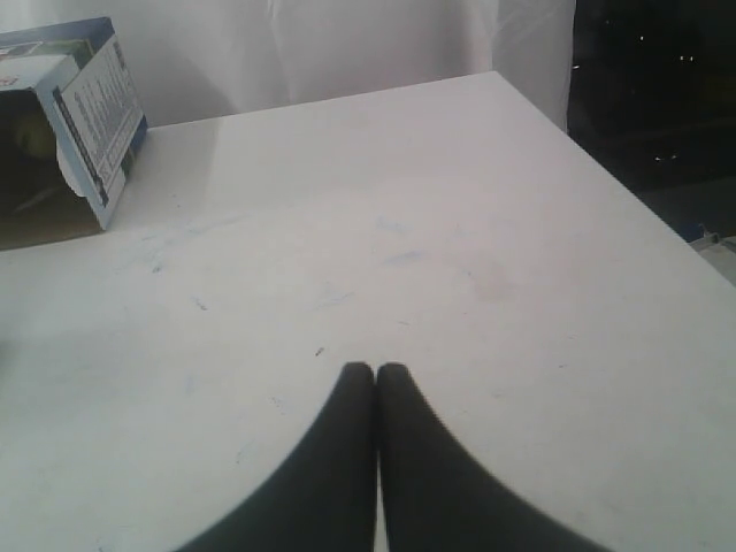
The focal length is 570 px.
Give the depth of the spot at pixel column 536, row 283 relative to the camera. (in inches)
15.3 in
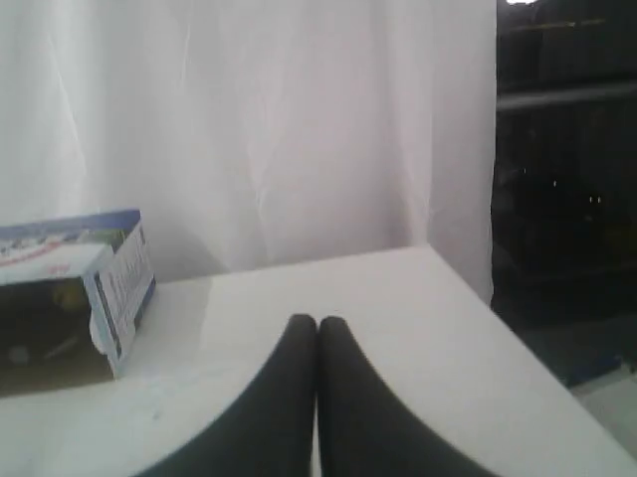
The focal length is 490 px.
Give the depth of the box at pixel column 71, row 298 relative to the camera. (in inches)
20.0 in
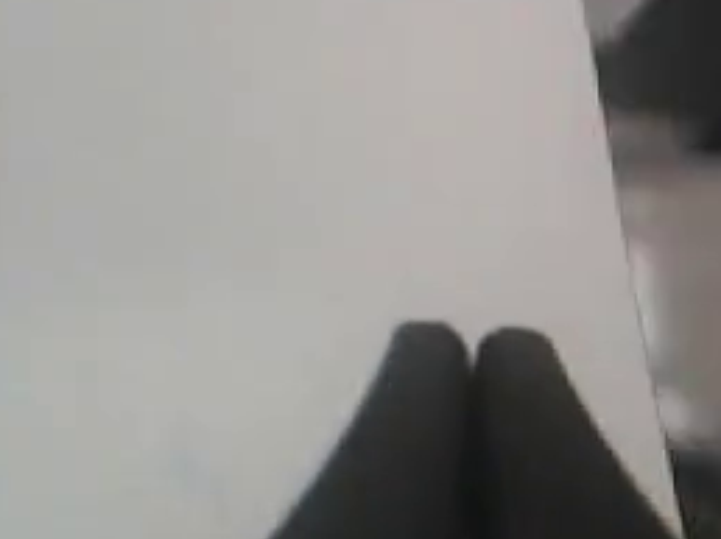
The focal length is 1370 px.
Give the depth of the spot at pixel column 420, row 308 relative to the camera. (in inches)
24.3 in
